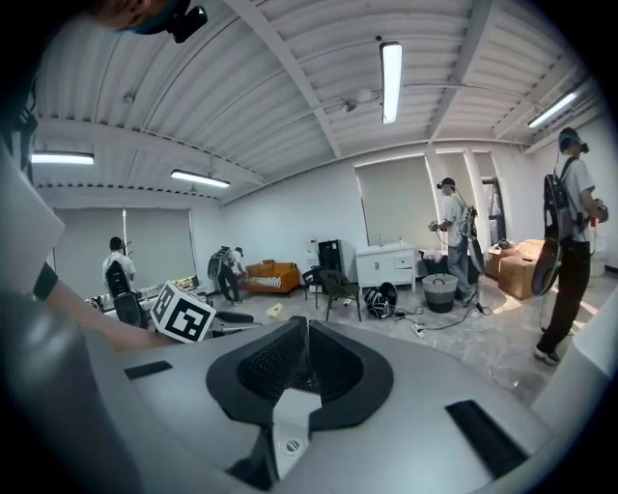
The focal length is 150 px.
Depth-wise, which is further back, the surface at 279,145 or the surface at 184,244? surface at 184,244
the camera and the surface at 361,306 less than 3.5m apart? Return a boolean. True
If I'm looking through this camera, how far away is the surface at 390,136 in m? 2.13
